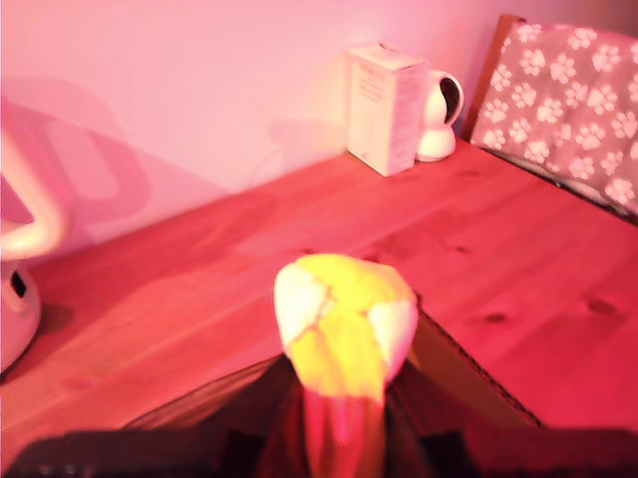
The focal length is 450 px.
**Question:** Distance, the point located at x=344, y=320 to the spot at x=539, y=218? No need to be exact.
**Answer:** 52 centimetres

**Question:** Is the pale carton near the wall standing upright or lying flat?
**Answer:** It is standing upright.

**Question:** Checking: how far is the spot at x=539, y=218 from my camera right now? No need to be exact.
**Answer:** 55 centimetres

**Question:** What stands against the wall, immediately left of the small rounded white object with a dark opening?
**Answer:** A white box

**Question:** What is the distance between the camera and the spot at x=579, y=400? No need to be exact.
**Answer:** 37 centimetres

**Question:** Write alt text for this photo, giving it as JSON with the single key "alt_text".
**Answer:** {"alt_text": "A wooden surface under pinkish-red light, with a white carton and a rounded white object by the wall, paw-print fabric at the upper right, and a blurry yellow and white object in the foreground."}

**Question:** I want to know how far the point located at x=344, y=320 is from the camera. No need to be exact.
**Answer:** 10 centimetres

